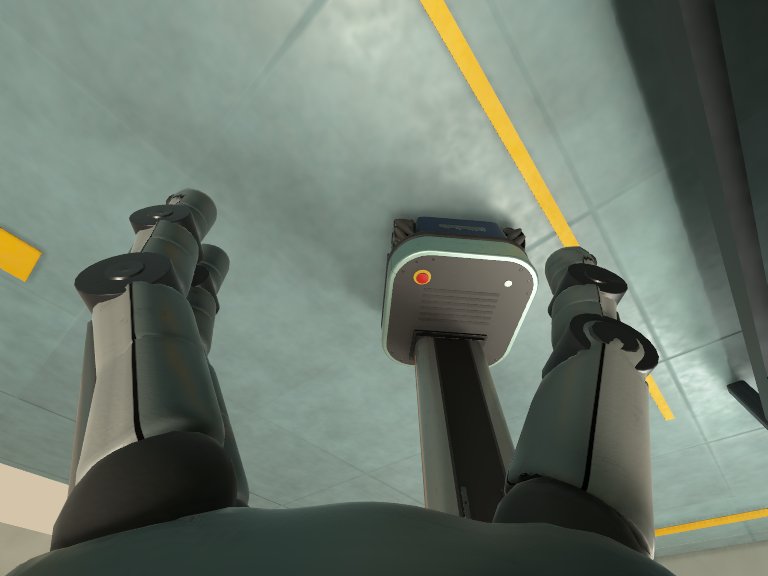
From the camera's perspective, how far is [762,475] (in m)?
1.958

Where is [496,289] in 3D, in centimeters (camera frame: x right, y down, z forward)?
(31.3, 0.4, 86.1)

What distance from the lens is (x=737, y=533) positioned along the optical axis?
2.540 meters

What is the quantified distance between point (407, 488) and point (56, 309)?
7.296ft

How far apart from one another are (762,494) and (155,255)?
362.7 cm

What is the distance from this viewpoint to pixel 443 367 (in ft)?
2.806

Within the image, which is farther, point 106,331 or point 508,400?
point 508,400

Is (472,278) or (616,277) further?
(472,278)

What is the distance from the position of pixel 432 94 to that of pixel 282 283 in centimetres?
79.8

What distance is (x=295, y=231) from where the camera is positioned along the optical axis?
104.7 centimetres

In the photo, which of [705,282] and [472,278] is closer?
[472,278]

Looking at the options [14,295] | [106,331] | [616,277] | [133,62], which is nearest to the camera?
[106,331]

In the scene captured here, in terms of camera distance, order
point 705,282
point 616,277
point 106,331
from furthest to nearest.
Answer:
1. point 705,282
2. point 616,277
3. point 106,331

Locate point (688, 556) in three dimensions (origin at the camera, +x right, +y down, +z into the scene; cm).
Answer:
(277.5, 244.7, 281.7)

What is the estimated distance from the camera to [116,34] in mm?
752

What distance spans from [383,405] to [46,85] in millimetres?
1661

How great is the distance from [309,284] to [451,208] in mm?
585

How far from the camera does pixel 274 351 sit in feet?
4.586

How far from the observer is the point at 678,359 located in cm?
136.3

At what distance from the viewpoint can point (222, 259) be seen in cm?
12.7

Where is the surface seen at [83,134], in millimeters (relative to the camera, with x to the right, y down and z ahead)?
(-860, -440, 885)

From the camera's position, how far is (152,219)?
0.091 m

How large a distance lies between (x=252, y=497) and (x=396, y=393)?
170.6 centimetres
